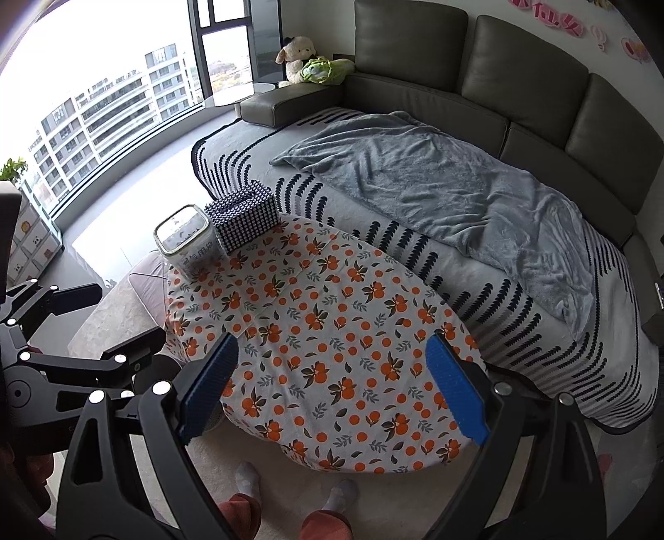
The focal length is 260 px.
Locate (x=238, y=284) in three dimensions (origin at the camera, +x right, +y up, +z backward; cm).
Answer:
(-24.1, -4.4, -62.7)

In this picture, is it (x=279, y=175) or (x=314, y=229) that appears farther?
(x=279, y=175)

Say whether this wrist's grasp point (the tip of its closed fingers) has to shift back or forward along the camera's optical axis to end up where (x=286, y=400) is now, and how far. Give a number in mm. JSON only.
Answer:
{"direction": "forward", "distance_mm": 338}

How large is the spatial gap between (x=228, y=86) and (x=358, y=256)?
3.191 metres

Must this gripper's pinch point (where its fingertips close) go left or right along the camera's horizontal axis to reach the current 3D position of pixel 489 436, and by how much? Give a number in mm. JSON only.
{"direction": "right", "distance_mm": 49}

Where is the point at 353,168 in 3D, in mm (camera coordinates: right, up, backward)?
(75, 337, -821)

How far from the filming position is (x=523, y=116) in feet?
2.597

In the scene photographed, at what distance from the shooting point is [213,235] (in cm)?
59.2

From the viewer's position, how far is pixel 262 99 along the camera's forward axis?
1.024 metres

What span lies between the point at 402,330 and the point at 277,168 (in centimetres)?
70.4

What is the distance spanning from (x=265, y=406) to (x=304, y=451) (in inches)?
4.85

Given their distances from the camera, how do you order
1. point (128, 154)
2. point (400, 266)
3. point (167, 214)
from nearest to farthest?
point (400, 266)
point (167, 214)
point (128, 154)

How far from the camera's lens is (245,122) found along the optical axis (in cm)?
114.8

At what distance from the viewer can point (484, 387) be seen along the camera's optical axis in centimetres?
7.9

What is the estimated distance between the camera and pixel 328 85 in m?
1.150

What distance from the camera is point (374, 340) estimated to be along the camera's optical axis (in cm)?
54.5

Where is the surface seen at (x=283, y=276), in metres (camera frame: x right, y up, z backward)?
(-0.123, -0.023, -0.642)

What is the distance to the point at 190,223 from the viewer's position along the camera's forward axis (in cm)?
56.7

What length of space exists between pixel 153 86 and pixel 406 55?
252.8cm

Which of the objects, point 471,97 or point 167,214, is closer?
point 471,97

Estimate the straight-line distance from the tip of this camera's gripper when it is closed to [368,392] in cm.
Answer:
41.9

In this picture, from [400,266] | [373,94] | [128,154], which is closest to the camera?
[400,266]

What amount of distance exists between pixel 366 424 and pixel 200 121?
10.222 ft

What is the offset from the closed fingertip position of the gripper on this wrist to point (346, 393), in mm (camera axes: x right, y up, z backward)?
(29, -220, -348)

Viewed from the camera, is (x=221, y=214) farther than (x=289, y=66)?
No

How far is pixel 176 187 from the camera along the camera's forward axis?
5.408ft

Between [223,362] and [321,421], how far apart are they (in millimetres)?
433
